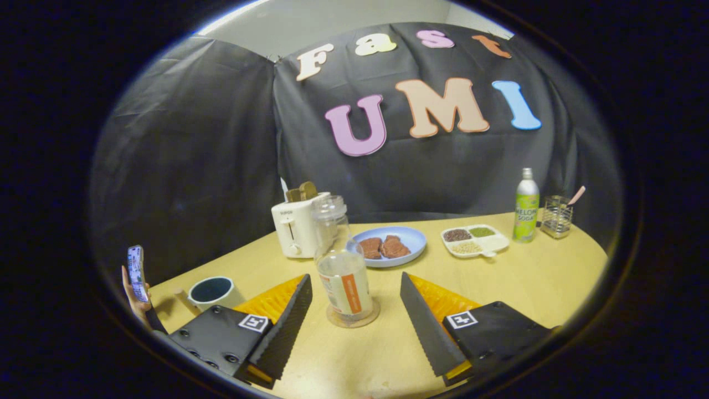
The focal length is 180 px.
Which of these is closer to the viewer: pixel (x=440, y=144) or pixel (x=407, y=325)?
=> Pixel (x=407, y=325) is nearer the lens.
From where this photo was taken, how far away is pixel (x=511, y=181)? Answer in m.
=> About 0.605 m from the camera.
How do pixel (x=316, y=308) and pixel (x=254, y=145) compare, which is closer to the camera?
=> Pixel (x=316, y=308) sits closer.
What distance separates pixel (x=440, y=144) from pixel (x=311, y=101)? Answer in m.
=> About 0.865 m apart.
